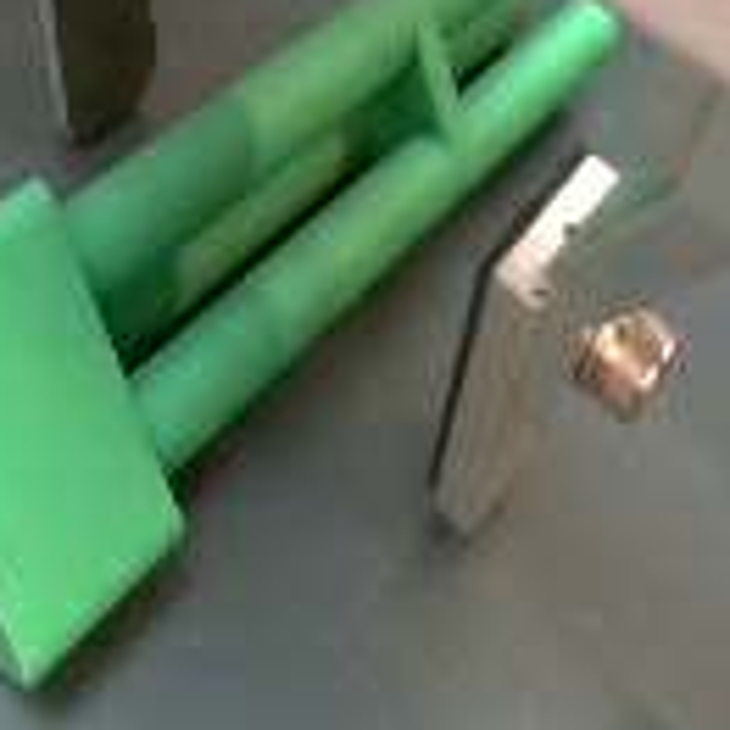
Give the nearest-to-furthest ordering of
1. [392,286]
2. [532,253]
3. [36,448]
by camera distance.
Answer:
[36,448] → [532,253] → [392,286]

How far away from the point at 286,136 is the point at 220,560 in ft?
0.159

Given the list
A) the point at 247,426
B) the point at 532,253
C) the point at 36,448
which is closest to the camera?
the point at 36,448

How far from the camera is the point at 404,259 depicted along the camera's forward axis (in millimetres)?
165

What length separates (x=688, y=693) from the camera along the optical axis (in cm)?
13.3

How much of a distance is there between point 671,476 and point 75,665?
0.099 m

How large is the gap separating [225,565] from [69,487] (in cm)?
3.2

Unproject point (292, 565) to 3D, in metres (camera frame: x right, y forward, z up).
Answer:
(-0.011, 0.130, -0.023)

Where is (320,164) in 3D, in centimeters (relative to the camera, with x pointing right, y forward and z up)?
(-0.8, 15.2, 2.6)

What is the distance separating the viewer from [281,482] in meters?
0.136

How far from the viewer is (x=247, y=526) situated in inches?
5.17

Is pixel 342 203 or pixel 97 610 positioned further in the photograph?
pixel 342 203

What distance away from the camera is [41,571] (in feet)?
0.323

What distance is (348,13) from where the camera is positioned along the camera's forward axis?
14.3 centimetres

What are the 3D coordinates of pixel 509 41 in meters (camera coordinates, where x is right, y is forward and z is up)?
(0.031, 0.200, 0.053)

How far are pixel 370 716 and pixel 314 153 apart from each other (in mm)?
71

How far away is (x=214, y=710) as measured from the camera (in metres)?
0.116

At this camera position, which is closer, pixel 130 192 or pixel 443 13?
pixel 130 192

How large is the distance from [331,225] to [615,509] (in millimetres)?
57

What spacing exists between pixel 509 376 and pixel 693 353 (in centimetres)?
5.9

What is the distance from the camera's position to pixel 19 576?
9.7 centimetres

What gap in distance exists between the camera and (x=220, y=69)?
0.181m
